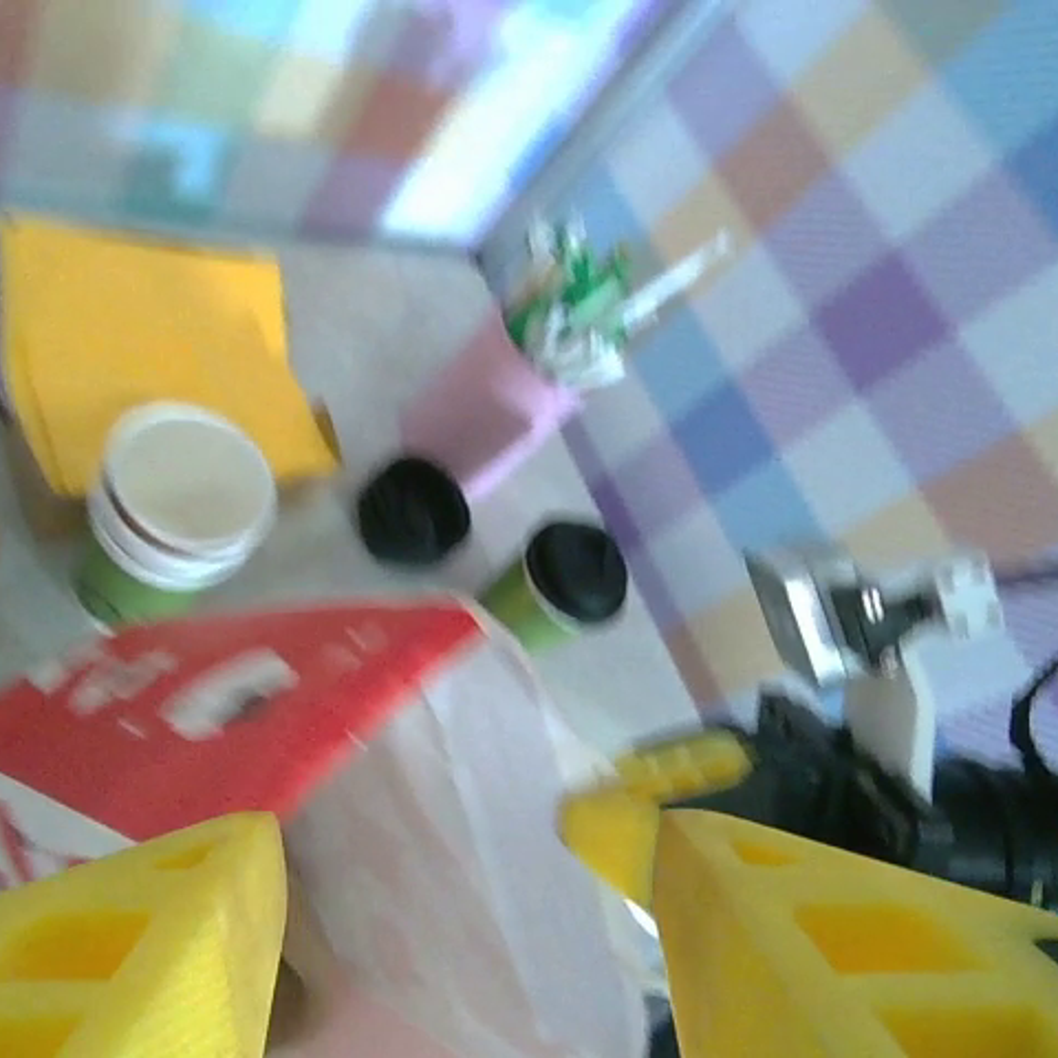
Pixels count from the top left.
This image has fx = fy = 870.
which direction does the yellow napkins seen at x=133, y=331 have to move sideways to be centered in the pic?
Right.

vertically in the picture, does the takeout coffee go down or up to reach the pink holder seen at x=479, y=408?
Up.

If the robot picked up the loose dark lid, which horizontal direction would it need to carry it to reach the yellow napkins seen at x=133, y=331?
Left.

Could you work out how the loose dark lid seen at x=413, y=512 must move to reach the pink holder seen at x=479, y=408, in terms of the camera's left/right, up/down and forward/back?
5.2 cm to the right; 8.3 cm up; 0.4 cm forward.

